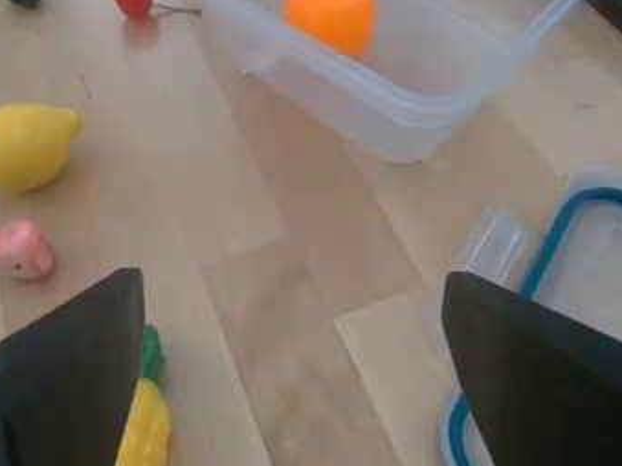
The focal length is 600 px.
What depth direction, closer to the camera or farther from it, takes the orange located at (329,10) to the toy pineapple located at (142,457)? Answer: closer
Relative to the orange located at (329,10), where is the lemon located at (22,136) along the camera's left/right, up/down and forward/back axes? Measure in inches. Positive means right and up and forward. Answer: (-6.0, -2.8, -1.1)
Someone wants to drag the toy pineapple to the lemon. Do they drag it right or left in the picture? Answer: left
